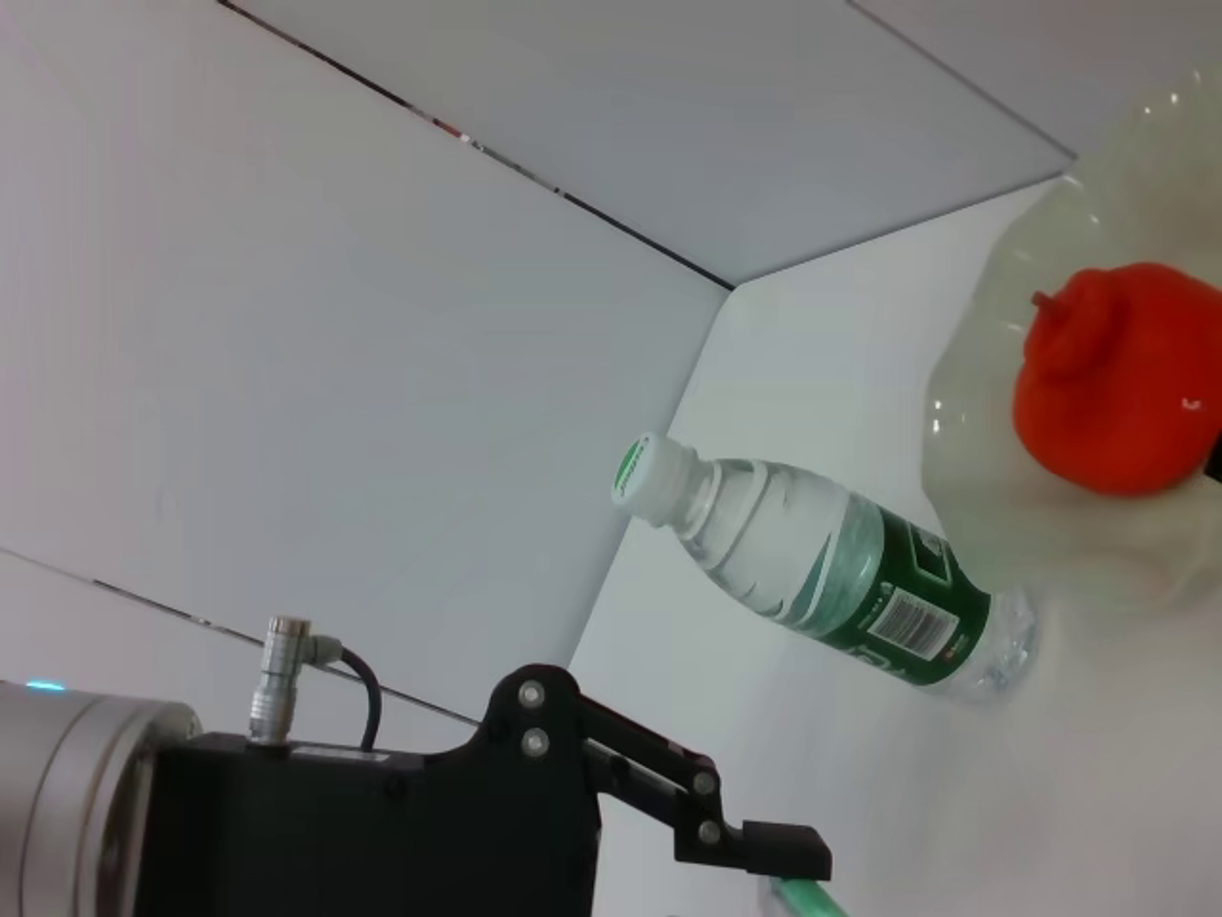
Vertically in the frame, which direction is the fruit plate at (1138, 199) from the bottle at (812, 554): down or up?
Up.
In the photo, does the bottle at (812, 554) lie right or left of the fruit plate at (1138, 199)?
Left.
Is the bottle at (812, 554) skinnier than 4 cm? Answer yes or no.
No.
